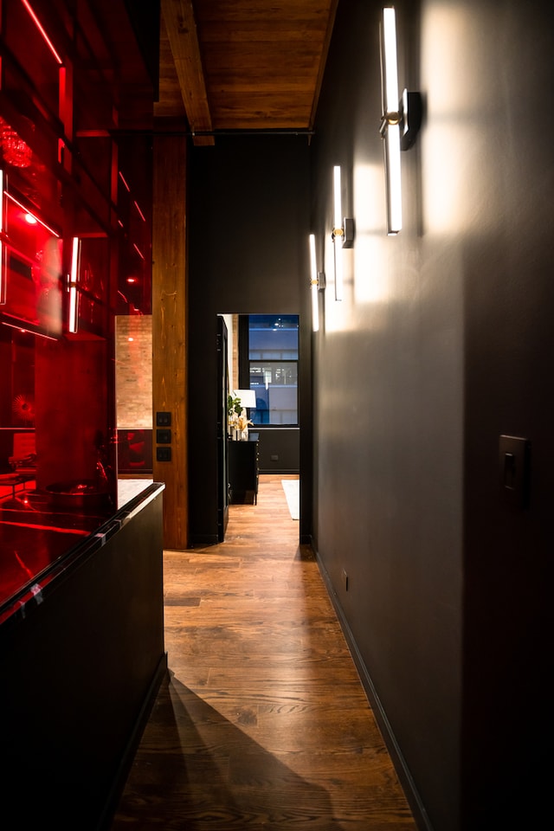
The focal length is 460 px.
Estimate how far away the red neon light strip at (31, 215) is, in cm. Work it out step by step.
Edge pixels: (4, 193), (59, 237)
True size ≈ 21.0 cm
Size in the image = √((59 − 4)² + (237 − 193)²) = 70 px
Distance = focal length × true size / size in the image = 460 × 21.0 / 70 = 138.0 cm
